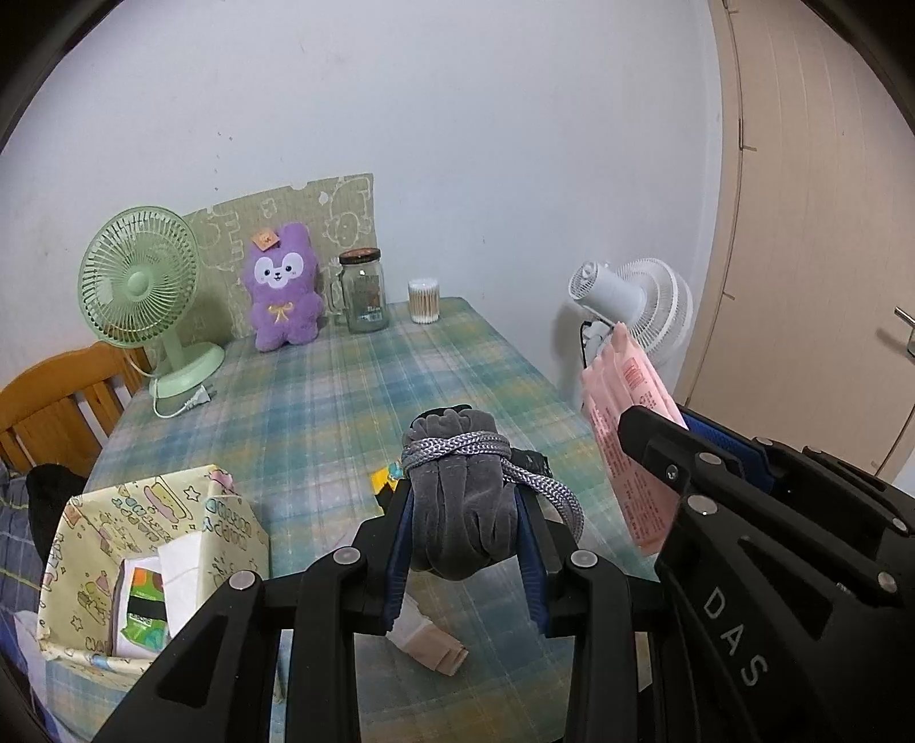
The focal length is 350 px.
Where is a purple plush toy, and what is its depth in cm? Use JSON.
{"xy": [281, 285], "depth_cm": 51.8}
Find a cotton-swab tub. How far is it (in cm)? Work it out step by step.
Location: (423, 300)
Opposite edges: (422, 278), (425, 323)
Apparent span = √((425 − 422)² + (323 − 278)²) = 45 px
Actual span ≈ 8.2 cm
Distance = focal length × actual span / apparent span = 350 × 8.2 / 45 = 63.8 cm
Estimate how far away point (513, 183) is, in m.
0.64
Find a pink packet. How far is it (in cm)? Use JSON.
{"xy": [640, 498], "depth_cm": 11.9}
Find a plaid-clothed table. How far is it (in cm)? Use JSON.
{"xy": [342, 389], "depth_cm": 45.8}
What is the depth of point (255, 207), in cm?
49.6
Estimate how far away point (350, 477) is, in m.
0.33
